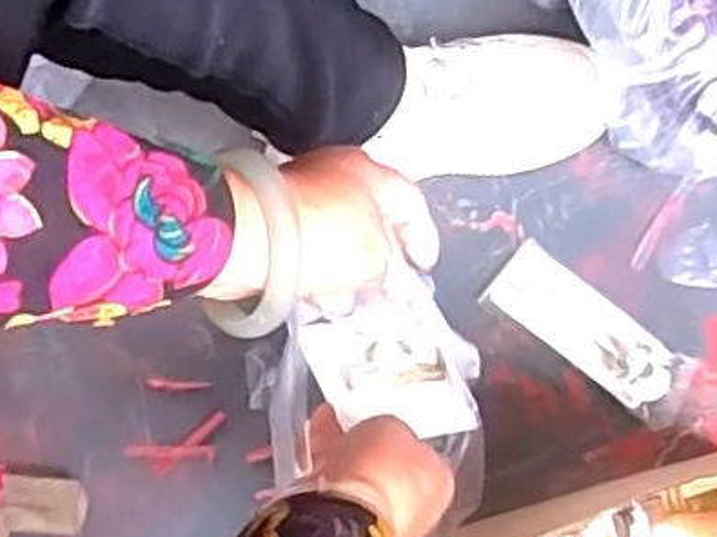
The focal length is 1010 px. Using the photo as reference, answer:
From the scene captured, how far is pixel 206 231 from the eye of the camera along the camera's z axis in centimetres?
37.1

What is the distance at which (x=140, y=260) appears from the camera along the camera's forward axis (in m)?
0.36

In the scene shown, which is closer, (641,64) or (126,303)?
(126,303)

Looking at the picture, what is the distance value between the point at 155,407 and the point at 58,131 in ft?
1.28

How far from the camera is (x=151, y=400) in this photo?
704mm

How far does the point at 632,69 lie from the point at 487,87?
94 millimetres

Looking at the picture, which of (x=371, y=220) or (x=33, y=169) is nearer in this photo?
(x=33, y=169)

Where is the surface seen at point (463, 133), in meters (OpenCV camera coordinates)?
(0.070, -0.090, 0.668)

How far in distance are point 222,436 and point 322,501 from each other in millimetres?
297

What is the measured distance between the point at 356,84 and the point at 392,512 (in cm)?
24.8

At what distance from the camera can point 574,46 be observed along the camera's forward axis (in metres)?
0.68

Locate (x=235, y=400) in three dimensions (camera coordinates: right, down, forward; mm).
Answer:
(-83, 89, 695)

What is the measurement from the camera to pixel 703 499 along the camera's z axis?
0.52m

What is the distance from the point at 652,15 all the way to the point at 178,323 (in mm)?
366

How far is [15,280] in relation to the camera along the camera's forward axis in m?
0.34

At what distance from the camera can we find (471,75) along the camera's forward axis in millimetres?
646

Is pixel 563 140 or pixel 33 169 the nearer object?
pixel 33 169

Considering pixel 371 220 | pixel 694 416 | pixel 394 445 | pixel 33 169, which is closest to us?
pixel 33 169

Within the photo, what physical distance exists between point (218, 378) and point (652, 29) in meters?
0.36

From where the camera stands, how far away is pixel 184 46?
0.47 m

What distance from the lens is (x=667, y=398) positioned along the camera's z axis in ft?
2.15

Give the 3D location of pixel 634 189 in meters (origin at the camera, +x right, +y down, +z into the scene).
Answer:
(0.192, -0.055, 0.690)

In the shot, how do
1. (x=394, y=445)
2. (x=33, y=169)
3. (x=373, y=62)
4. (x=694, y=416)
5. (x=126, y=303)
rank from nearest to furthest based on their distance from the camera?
(x=33, y=169)
(x=126, y=303)
(x=394, y=445)
(x=373, y=62)
(x=694, y=416)
